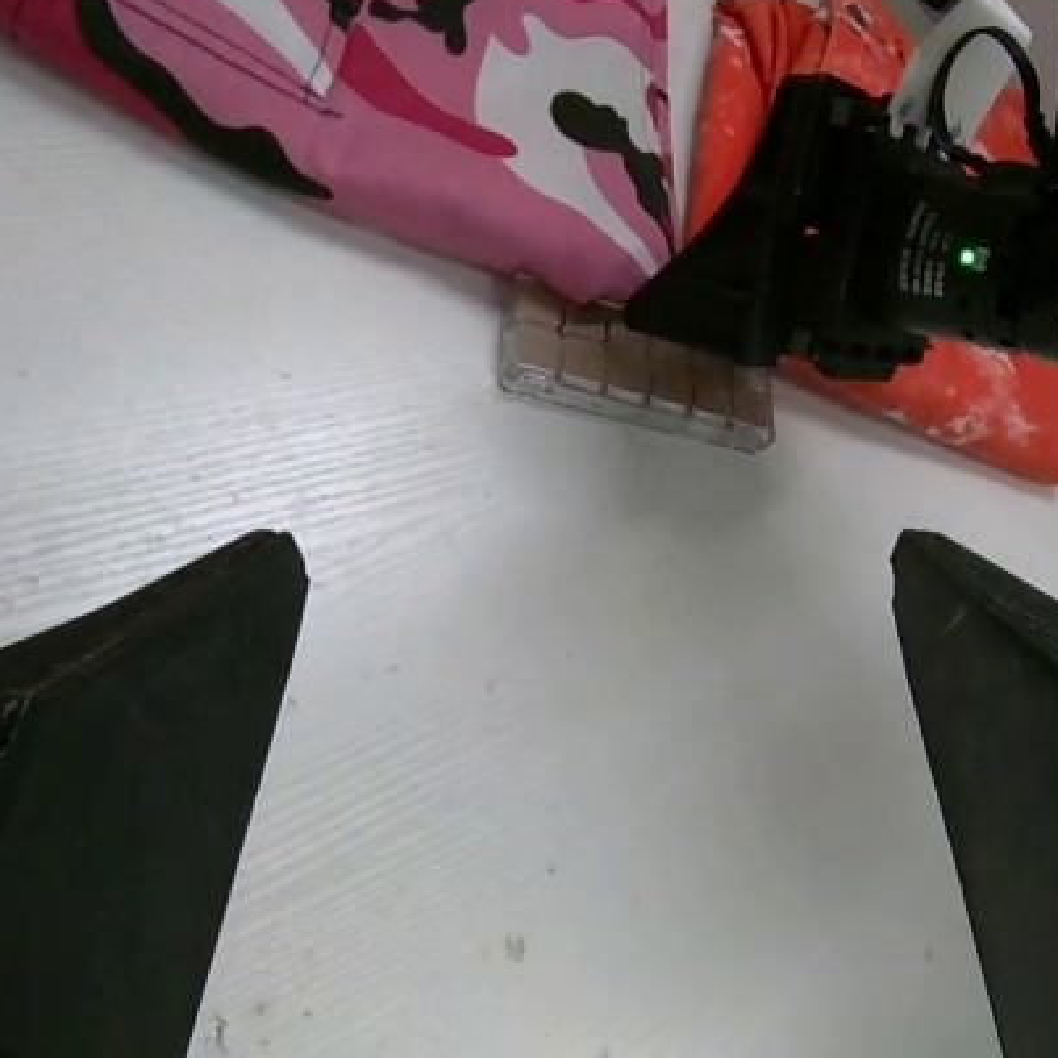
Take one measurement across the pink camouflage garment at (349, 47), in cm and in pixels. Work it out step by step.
Physical size ≈ 26.7 cm
Edge pixels: (30, 47), (664, 47)
Size in pixels = 664 − 30 = 634 px
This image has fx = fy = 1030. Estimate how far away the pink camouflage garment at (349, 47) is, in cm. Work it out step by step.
Depth = focal length × physical size ÷ size in pixels = 1030 × 26.7 ÷ 634 = 43.4 cm
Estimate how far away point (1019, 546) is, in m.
0.538
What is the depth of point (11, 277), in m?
0.330
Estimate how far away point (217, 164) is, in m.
0.385
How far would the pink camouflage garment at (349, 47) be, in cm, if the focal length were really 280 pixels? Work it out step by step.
Depth = focal length × physical size ÷ size in pixels = 280 × 26.7 ÷ 634 = 11.8 cm
